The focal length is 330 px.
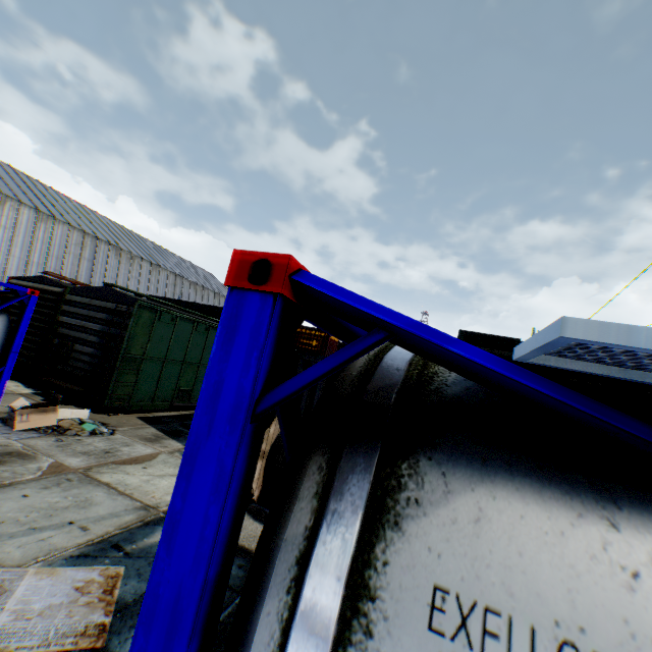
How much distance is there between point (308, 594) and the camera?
920mm

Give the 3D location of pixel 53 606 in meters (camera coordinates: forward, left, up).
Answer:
(3.04, 2.55, -2.62)

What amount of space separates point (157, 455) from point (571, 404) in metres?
8.28

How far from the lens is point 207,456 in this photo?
3.29 feet

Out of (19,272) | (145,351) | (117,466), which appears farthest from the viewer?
(19,272)

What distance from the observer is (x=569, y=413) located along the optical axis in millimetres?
941

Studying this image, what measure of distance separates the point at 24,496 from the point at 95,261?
38.5 metres

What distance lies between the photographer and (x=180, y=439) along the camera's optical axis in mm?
8891

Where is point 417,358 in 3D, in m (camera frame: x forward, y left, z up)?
(1.59, -0.44, -0.16)

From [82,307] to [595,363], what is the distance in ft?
42.6

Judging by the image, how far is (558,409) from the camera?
3.11ft

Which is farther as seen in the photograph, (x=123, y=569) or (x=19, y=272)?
(x=19, y=272)

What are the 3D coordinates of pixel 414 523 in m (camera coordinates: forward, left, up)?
(0.95, -0.26, -0.58)

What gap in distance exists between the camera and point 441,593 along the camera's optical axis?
854 millimetres

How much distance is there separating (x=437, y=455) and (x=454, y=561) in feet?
0.92

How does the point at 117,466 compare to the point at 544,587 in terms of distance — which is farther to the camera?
the point at 117,466

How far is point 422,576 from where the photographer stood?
88 cm

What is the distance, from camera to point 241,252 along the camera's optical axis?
3.62 feet

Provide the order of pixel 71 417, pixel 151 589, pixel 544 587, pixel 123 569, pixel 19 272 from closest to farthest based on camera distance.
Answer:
pixel 544 587 < pixel 151 589 < pixel 123 569 < pixel 71 417 < pixel 19 272

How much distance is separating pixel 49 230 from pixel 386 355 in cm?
4151

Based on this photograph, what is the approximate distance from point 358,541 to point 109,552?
453 cm

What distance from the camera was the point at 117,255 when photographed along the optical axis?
126ft

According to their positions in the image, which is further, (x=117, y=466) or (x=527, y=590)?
(x=117, y=466)
